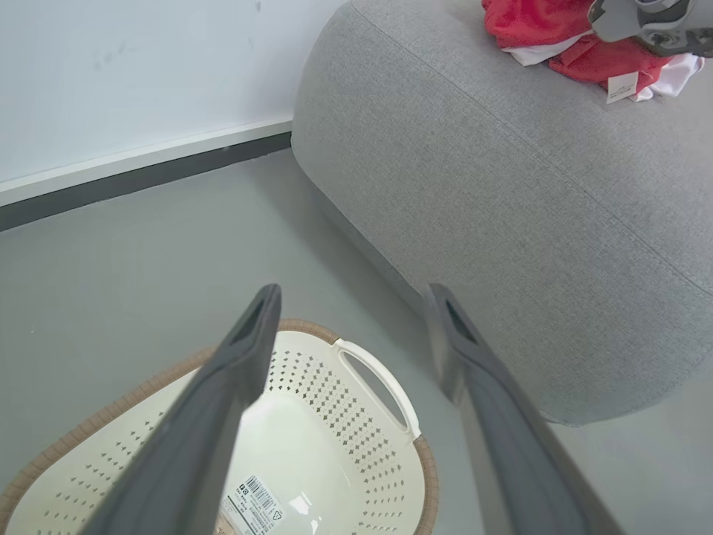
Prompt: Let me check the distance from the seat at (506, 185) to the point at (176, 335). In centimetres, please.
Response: Close to 42.4 centimetres.

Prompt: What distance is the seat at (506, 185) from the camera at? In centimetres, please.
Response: About 34.1 centimetres.

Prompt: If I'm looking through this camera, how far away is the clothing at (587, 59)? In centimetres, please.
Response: It's 36.0 centimetres away.

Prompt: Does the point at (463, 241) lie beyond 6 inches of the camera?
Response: Yes

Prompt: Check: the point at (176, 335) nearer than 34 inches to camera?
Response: Yes

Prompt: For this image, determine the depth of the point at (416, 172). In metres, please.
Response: It's roughly 0.392 metres from the lens.

